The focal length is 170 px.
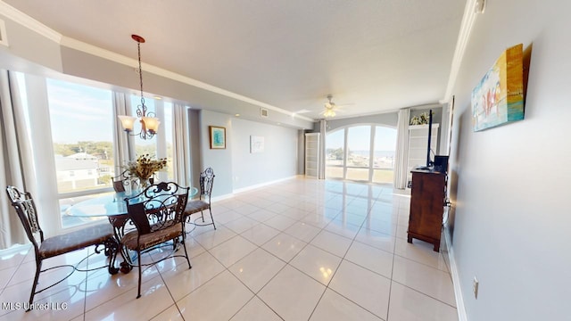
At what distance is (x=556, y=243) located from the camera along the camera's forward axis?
546 mm

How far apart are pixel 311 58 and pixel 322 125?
4655 mm

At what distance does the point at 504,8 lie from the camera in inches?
41.3

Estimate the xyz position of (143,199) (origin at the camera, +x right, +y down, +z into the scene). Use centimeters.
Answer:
(-179, 49, 215)

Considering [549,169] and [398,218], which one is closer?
[549,169]

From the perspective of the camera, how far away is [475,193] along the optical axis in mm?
1402

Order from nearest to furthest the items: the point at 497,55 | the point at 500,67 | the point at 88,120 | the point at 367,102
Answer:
the point at 500,67
the point at 497,55
the point at 88,120
the point at 367,102

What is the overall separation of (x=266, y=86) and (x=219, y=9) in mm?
1952

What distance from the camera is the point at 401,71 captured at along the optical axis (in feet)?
9.50

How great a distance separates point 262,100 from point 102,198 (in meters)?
3.60

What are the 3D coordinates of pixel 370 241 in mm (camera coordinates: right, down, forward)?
(1263, 1196, 2543)

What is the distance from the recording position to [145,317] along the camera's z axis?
56.6 inches

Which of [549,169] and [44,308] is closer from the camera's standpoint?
[549,169]

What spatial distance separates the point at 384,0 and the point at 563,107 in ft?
5.26

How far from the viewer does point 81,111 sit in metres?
2.82

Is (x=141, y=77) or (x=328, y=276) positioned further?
(x=141, y=77)

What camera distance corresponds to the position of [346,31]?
1.93 m

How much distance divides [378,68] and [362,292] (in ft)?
10.1

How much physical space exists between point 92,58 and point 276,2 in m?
2.58

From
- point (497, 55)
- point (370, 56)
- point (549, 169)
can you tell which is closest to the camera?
point (549, 169)

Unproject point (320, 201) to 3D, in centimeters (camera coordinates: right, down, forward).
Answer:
(89, 105, 432)

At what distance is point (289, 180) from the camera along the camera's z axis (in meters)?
6.95

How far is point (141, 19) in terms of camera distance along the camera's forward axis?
1.77 metres
